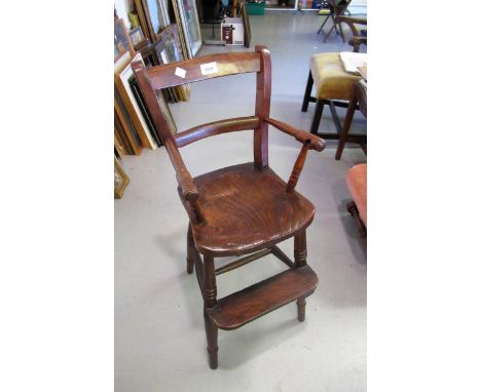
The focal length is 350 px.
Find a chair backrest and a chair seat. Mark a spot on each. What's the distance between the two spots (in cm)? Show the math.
Chair backrest: pixel (206, 73), depth ≈ 100.5 cm
Chair seat: pixel (247, 210), depth ≈ 100.8 cm
Difference in the image plane ≈ 41.8 cm
Depth difference = 100.8 − 100.5 = 0.3 cm
Distance = √(difference in the image plane² + depth difference²) = √(41.8² + 0.3²) = 41.8 cm
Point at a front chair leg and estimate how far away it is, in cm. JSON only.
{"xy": [209, 304], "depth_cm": 101.6}
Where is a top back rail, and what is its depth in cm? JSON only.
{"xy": [202, 69], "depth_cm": 99.8}
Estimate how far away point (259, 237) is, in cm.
92.3
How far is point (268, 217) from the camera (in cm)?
98.3
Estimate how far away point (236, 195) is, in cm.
106.4
